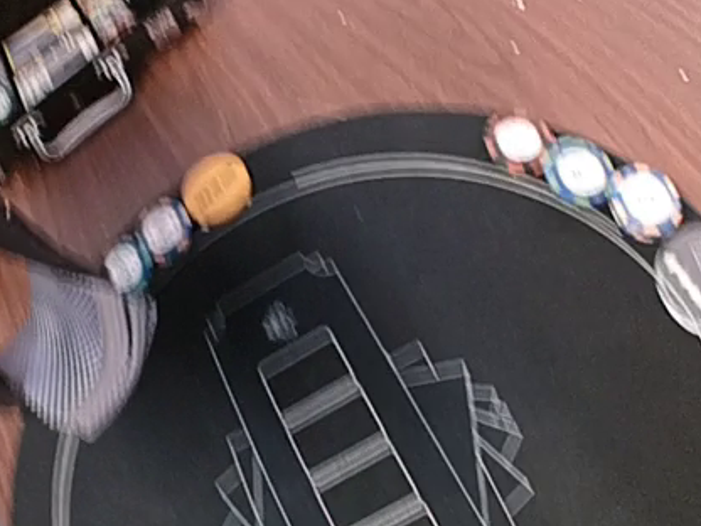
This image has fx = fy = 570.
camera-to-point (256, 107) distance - 41.3 centimetres
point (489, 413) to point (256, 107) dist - 27.5 centimetres
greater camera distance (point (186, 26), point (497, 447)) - point (186, 26)
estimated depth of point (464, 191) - 33.3 centimetres
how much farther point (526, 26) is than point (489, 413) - 11.9 centimetres
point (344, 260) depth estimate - 33.0 centimetres
